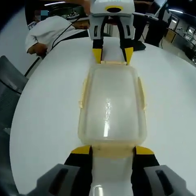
Which is at less depth: the container at pixel (111,107) or point (72,54)? Reply in plain English. Answer: Between the container at pixel (111,107) and point (72,54), the lens is nearest to the container at pixel (111,107).
what depth is point (66,119) at
Use cm. Reply in plain English. Answer: Point (66,119) sits 14.7 cm from the camera.
Determine whether point (150,61) or point (134,75) is closer to the camera. Reply in plain English. Answer: Between point (150,61) and point (134,75), the one that comes first in depth is point (134,75).
Tell me how far into the scene point (51,86) sits, measured from the camera. Use cm. Reply in plain English. Answer: From the look of it, point (51,86) is 19.0 cm from the camera.
Estimate the distance that separates point (134,75) and the container at pixel (111,107). Use cm. Reply in plain English. Answer: Between point (134,75) and the container at pixel (111,107), the distance is 9.9 cm.
